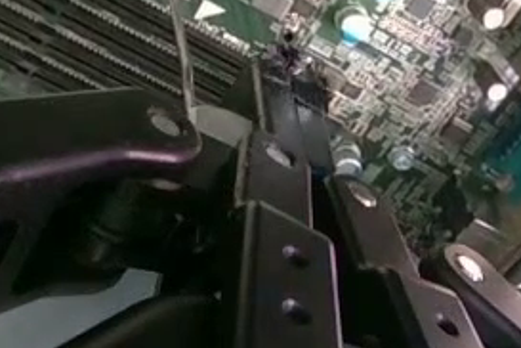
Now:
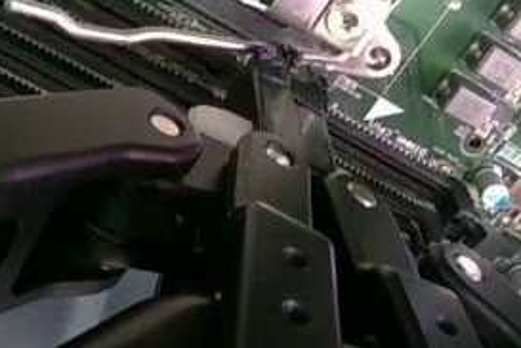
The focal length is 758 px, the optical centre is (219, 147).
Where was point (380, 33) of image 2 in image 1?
out of view
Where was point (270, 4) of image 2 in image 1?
out of view
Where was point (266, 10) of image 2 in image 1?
out of view
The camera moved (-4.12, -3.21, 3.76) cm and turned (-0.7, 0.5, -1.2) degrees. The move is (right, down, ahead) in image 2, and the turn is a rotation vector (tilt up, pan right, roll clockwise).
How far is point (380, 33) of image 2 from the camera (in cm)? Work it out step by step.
In image 1: out of view, so can't triangulate
Estimated depth ≈ 16.1 cm
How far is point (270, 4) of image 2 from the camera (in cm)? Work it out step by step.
In image 1: out of view, so can't triangulate
Estimated depth ≈ 15.5 cm
